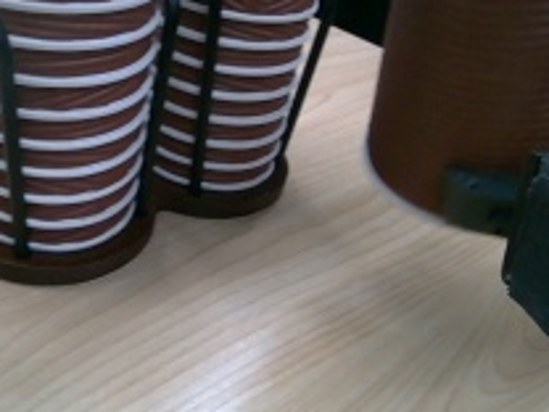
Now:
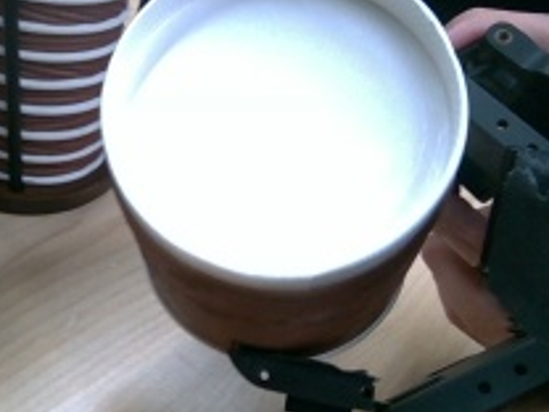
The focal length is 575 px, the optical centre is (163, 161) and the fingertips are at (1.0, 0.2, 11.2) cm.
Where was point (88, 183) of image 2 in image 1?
[259, 192]
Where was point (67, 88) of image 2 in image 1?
[252, 100]
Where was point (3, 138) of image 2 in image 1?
[190, 146]
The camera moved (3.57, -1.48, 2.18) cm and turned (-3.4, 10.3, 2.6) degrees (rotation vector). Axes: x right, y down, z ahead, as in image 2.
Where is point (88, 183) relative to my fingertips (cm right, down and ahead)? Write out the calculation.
Same point in image 1: (259, 192)
Lens distortion: small
Corrected for the turn = (259, 192) rotated by (3.4, -10.3, -2.6) degrees = (155, 156)
Disparity in x = 155 - 88 = 67 px
Pixels from centre = 155 - 163 = -8 px
Depth = (focal length · move right - pixels from centre · move ahead) / disparity = (575 · 3.57 - (-8) · 2.18) / 67 = (2052.75 - (-17.44)) / 67 = 2070.19 / 67 = 30.9 cm
Right of the camera = (x - centre x) · depth / focal length = (88 - 163) · 30.9 / 575 = -4.0 cm
Down from the camera = (y - centre y) · depth / focal length = (183 - 161) · 30.9 / 575 = 1.2 cm
Offset = (right, down, depth) - fingertips = (-4.0, 1.2, 30.9) - (1.0, 0.2, 11.2) = (-5.0, 1.0, 19.7) cm
Would the fingertips close on that exact spot? no
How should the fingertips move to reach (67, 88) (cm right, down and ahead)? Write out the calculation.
Same point in image 1: (252, 100)
Lens distortion: small
Corrected for the turn = (252, 100) rotated by (3.4, -10.3, -2.6) degrees = (145, 64)
Disparity in x = 145 - 67 = 78 px
Pixels from centre = 145 - 163 = -18 px
Depth = (focal length · move right - pixels from centre · move ahead) / disparity = (575 · 3.57 - (-18) · 2.18) / 78 = (2052.75 - (-39.24)) / 78 = 2091.99 / 78 = 26.8 cm
Right of the camera = (x - centre x) · depth / focal length = (67 - 163) · 26.8 / 575 = -4.5 cm
Down from the camera = (y - centre y) · depth / focal length = (88 - 161) · 26.8 / 575 = -3.4 cm
Offset = (right, down, depth) - fingertips = (-4.5, -3.4, 26.8) - (1.0, 0.2, 11.2) = (-5.5, -3.6, 15.6) cm
Would the fingertips close on that exact spot? no
